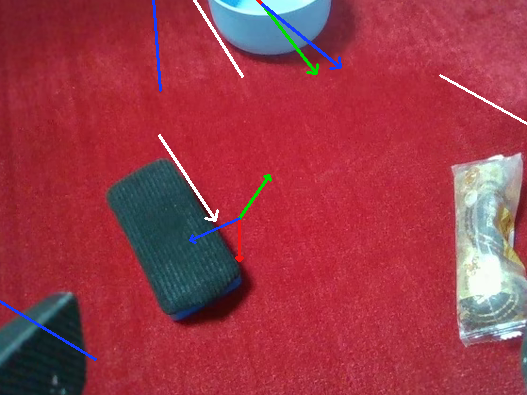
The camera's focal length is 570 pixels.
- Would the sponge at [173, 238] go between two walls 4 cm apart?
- no
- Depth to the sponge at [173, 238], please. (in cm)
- It's 38.1 cm away.
